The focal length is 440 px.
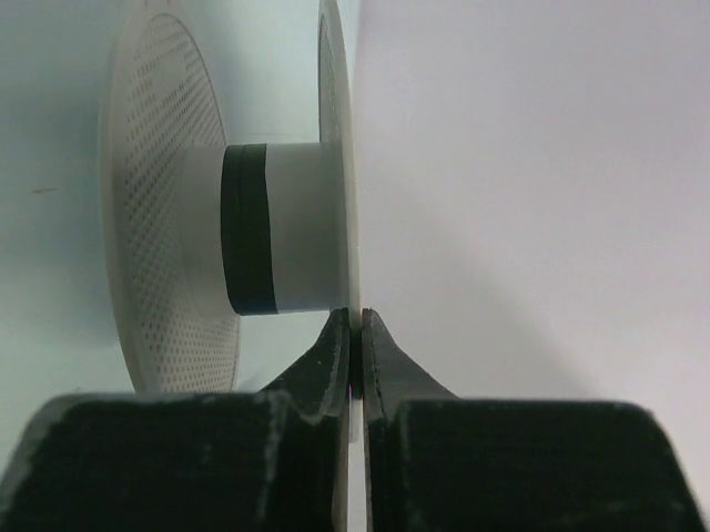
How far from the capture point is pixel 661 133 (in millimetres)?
535

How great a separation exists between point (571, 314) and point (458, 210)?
216 millimetres

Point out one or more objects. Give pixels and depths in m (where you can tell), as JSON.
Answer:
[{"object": "white perforated plastic spool", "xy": [166, 222], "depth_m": 0.165}, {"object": "black band", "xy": [246, 227]}]

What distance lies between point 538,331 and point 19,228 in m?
0.606

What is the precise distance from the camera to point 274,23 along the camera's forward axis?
355 mm

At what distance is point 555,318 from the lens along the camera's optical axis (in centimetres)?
61.3

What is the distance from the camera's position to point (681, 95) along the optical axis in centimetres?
52.2

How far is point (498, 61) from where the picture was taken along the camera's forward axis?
56.3 centimetres

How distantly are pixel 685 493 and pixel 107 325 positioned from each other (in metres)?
0.260

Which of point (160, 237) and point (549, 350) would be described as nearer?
point (160, 237)

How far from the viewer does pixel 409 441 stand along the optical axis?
33 millimetres

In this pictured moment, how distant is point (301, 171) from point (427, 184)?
0.461 metres

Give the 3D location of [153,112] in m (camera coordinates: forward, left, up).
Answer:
(0.156, 0.075, 0.057)

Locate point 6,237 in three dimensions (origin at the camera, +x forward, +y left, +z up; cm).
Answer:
(17.6, 14.5, 1.3)

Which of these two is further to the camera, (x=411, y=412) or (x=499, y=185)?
(x=499, y=185)

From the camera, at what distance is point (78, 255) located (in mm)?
210

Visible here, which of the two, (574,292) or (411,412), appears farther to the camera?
(574,292)

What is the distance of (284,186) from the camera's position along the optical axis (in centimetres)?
17.7
